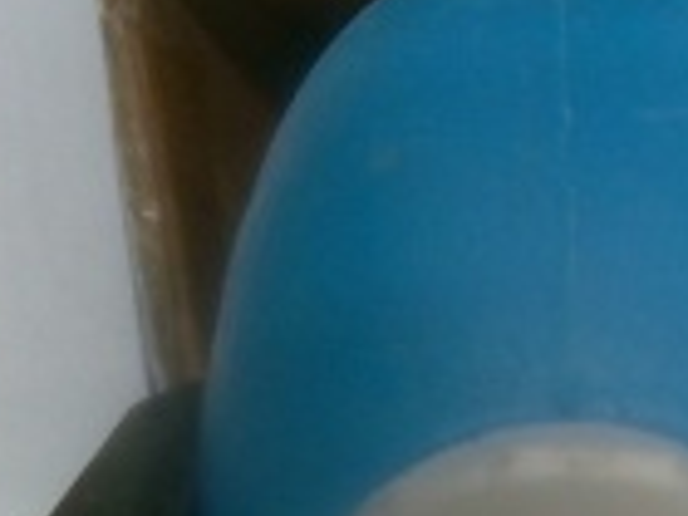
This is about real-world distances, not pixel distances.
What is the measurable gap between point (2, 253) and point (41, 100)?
0.05 metres

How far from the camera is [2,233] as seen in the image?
1.060 ft

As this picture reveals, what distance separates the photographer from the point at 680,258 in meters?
0.07

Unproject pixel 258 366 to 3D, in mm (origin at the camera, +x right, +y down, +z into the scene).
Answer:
(-6, 8, 76)

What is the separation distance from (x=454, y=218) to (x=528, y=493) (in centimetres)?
2.0

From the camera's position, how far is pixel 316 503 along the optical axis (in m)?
0.07

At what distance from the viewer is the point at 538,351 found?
0.06 meters

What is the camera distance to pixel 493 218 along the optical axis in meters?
0.07

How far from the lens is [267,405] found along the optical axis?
74 mm

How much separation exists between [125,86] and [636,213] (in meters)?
0.08

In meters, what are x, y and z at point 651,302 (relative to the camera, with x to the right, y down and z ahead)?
(0.019, 0.003, 0.065)

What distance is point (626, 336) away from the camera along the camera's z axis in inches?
2.53

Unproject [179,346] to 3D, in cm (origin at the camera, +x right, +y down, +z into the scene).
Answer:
(-2.1, 1.2, 13.9)

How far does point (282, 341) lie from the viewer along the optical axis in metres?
0.07

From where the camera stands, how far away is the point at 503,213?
0.07 metres

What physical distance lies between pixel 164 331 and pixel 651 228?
0.279 feet

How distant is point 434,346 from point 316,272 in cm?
1.1
